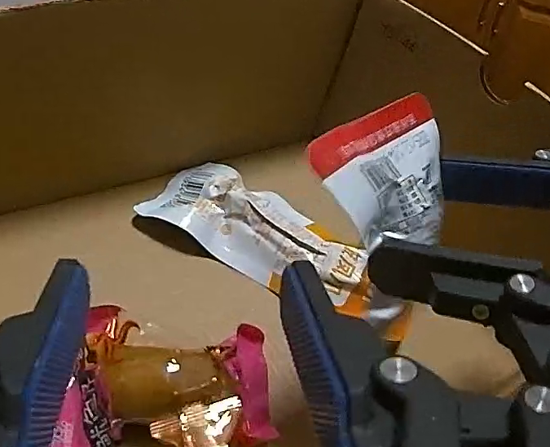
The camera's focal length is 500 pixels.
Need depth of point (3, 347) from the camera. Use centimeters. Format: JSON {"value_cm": 8.1}
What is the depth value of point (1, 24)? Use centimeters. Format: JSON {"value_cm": 19.3}
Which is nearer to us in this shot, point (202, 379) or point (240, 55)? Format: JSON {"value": "point (202, 379)"}
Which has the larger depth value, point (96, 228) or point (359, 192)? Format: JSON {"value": "point (96, 228)"}
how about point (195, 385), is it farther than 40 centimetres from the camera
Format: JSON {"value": false}
